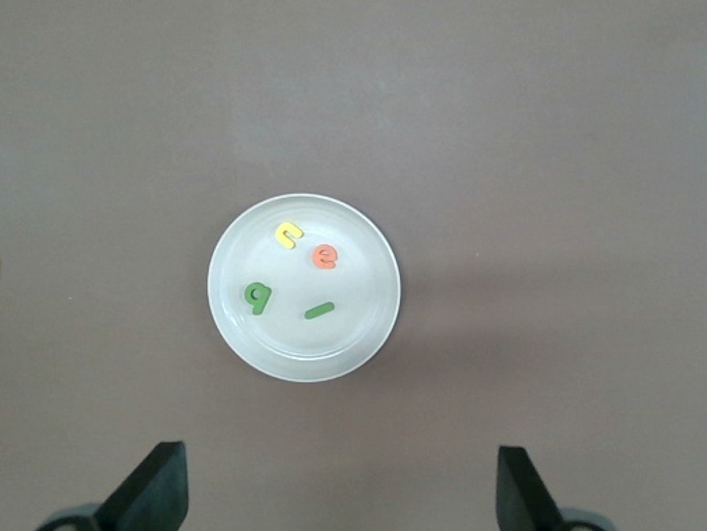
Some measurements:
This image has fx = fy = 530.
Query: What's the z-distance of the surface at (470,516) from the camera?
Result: Somewhere near 59.5 centimeters.
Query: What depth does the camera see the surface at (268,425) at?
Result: 59.5 centimeters or so.
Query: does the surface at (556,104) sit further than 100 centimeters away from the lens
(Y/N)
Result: N
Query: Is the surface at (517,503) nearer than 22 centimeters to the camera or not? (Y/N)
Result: Y
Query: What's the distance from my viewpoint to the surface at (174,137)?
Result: I'd estimate 55.3 centimeters.
